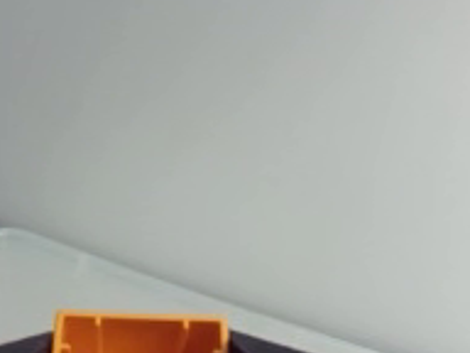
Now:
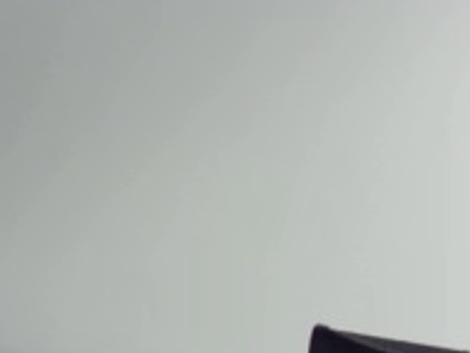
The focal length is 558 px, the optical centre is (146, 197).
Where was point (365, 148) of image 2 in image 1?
out of view
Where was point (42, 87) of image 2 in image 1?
out of view
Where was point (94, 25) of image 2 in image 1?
out of view
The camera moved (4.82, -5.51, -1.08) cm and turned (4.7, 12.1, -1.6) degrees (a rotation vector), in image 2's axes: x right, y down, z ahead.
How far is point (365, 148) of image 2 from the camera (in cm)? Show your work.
Match in image 1: out of view, so can't triangulate
Depth by eye ≈ 50.9 cm
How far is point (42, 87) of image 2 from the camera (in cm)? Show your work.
Match in image 1: out of view, so can't triangulate
Depth by eye ≈ 56.2 cm
